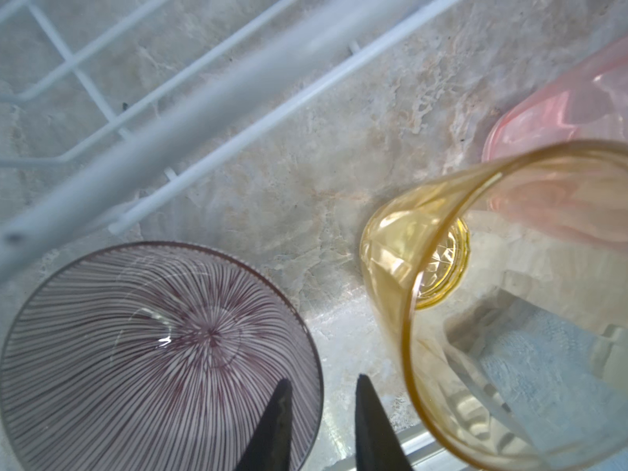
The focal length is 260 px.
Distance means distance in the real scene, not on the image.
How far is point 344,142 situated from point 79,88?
0.433ft

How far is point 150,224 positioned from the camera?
14.3 cm

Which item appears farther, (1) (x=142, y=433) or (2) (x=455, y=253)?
(2) (x=455, y=253)

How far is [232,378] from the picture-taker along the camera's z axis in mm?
138

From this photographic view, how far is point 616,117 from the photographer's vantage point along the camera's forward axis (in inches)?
5.90

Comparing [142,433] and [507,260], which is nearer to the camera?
[142,433]

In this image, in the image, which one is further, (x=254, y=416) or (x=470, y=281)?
(x=470, y=281)

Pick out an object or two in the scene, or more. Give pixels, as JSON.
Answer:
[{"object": "yellow tumbler", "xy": [519, 310]}, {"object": "striped bowl", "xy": [131, 346]}]

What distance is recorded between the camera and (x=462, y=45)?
0.458 ft

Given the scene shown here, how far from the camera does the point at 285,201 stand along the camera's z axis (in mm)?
145

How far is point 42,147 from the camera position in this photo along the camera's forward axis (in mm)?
134

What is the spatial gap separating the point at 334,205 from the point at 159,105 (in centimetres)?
10.0

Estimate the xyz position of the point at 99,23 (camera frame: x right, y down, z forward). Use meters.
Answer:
(-0.101, -0.093, 0.128)

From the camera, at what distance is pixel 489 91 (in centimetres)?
14.4

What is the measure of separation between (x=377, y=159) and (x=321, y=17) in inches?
2.78

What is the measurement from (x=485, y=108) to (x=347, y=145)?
0.079 meters

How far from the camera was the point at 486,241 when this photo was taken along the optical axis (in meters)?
0.156

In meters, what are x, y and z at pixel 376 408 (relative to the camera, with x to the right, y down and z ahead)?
(0.018, 0.047, 0.076)
